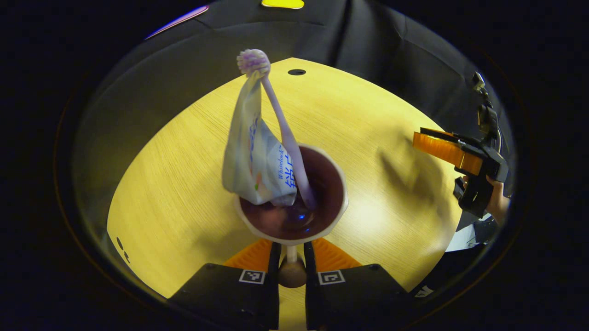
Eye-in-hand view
1. Nearer to camera: the spot at pixel <352, 164>, or the spot at pixel <408, 113>?
The spot at pixel <352, 164>.
2. How far off is the spot at pixel <231, 112> from whoever took this picture? A rough figure will do.
267 millimeters.
3. i need the depth for the spot at pixel <410, 219>
A rough figure will do.
171 millimeters.
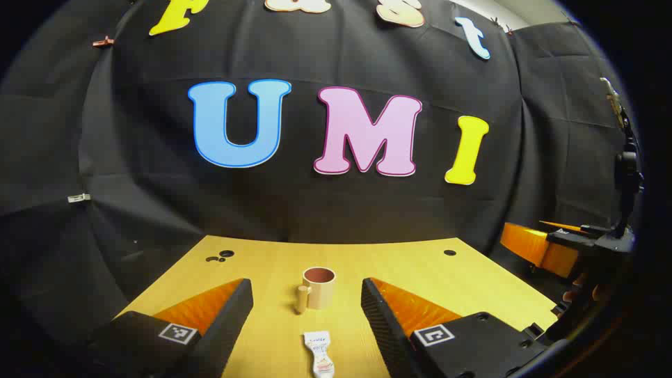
4. Nearer to camera: the spot at pixel <406, 106>, or the cup near <319, 287>?
The cup near <319, 287>.
5. How far off is the spot at pixel <306, 346> from whoever took this picture? A rough figure will do.
356 millimeters.
6. i need the depth for the spot at pixel <152, 156>
A rough figure will do.
647 millimeters.
